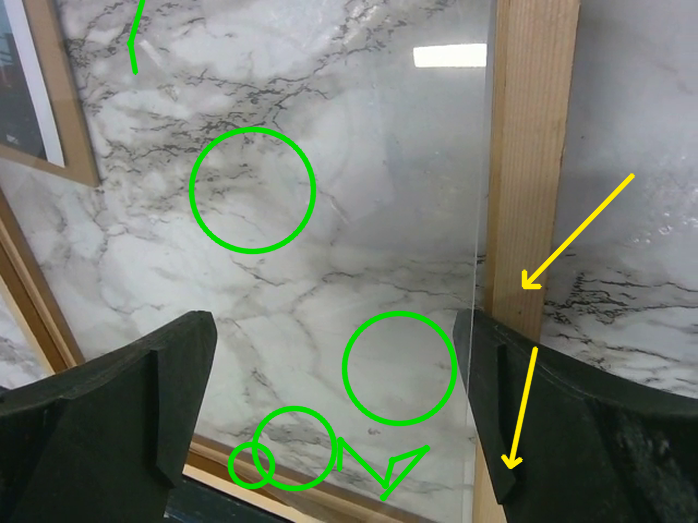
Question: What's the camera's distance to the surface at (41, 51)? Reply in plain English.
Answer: The camera is 19 centimetres from the surface at (41, 51).

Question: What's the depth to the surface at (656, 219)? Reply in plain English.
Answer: 12 centimetres or so.

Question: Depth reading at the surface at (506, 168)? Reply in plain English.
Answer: Roughly 12 centimetres.

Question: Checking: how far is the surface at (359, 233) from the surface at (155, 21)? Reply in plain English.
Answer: 11 centimetres or so.

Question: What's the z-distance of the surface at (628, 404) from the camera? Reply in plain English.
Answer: Close to 7 centimetres.

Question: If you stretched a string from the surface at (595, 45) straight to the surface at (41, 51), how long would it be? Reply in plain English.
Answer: About 22 centimetres.

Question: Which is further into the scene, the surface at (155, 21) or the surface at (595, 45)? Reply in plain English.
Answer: It's the surface at (155, 21).

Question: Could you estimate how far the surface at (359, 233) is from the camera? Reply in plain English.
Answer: About 17 centimetres.

